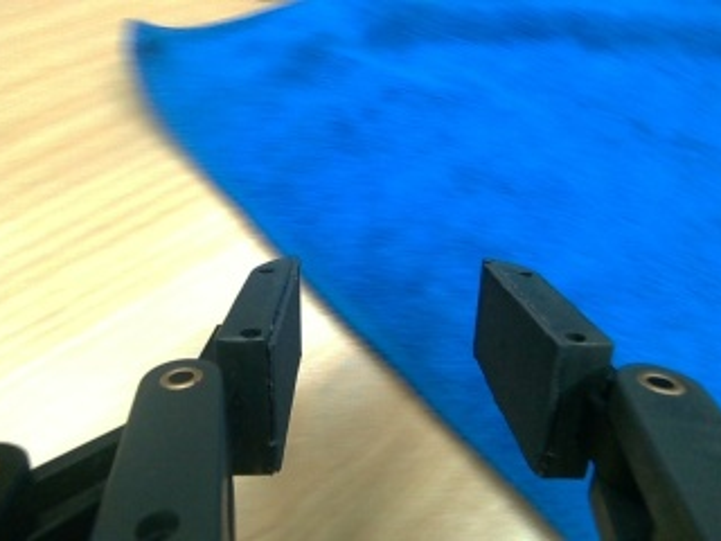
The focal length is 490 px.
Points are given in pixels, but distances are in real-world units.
The Euclidean distance from the spot at pixel (102, 129) to the spot at pixel (39, 418) measures 3.8 in.
The distance between the lens and the spot at pixel (406, 253) is 5.8 in.
The image puts the spot at pixel (102, 129) at a depth of 6.3 in.
